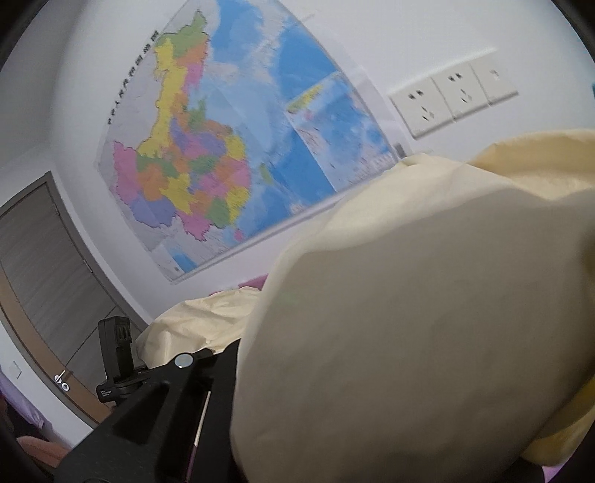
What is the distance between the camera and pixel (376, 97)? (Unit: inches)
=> 12.5 in
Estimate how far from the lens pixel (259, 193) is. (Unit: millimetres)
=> 501 mm
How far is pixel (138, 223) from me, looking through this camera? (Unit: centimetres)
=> 72.9 cm
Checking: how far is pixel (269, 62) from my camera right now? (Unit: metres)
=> 0.327 m
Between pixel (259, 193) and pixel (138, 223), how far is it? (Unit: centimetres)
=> 57.6 cm
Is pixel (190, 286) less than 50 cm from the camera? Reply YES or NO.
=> NO
